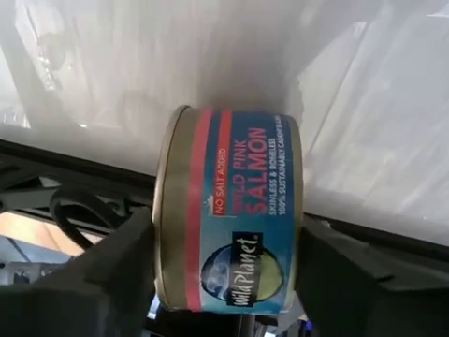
Q: Confirm or deny: the salmon tin seen at x=229, y=208 is wider than 2 cm.
1: No 2: Yes
A: 2
Q: how far away is the salmon tin seen at x=229, y=208 from the camera in this shot
1: 9.0 cm 2: 5.0 cm
A: 1
Q: The salmon tin seen at x=229, y=208 — real length?
1: 6.9 cm 2: 12.8 cm
A: 1
